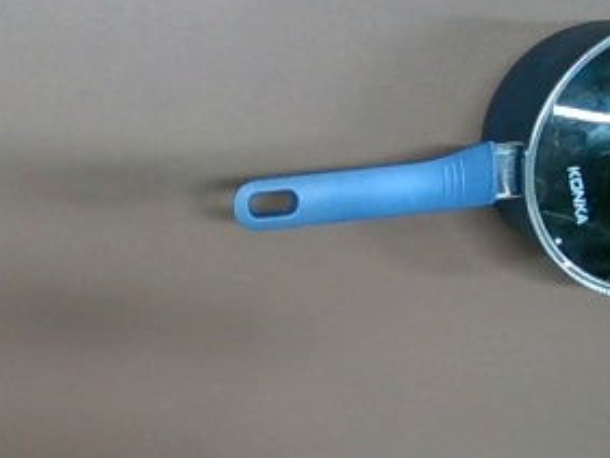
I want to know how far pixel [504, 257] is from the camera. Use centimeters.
Depth: 61.9 centimeters.
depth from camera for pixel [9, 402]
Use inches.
Somewhere near 22.7 inches.
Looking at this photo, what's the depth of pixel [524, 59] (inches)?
Roughly 22.8 inches.
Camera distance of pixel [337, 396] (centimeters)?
I'd estimate 62.2 centimeters.
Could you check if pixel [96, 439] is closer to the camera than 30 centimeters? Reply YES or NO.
NO
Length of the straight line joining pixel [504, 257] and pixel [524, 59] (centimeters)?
Somewhere around 13.7 centimeters.
